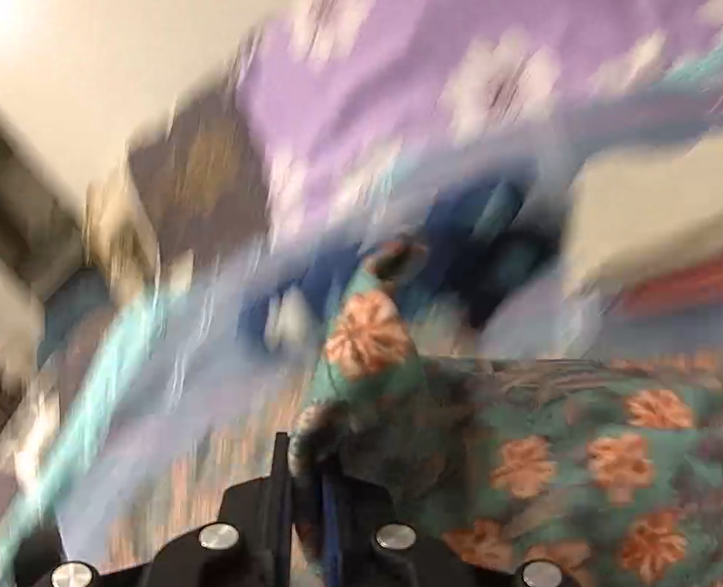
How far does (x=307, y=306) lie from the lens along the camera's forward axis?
475mm

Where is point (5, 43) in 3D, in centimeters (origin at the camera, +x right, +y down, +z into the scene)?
(-137.9, -105.8, 130.7)

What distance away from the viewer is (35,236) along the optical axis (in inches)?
135.45

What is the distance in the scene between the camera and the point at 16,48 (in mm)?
1318

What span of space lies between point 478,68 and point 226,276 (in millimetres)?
644

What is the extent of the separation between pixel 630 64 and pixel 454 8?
0.37 m

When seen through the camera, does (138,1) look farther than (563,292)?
Yes

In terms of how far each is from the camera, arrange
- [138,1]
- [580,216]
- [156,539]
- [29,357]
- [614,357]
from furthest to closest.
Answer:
1. [29,357]
2. [138,1]
3. [156,539]
4. [580,216]
5. [614,357]

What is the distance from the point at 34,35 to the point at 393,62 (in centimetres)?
140.9

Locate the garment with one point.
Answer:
(368, 337)

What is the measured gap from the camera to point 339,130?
40.16 inches

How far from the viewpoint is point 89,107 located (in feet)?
4.64

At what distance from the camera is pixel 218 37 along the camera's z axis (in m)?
1.17

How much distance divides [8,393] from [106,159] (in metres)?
3.20

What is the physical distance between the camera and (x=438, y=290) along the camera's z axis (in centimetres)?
37.1

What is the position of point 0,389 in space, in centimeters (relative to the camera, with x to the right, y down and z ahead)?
(-325.9, 83.7, 332.4)

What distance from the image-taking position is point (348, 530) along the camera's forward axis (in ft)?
0.27

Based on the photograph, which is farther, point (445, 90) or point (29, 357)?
point (29, 357)
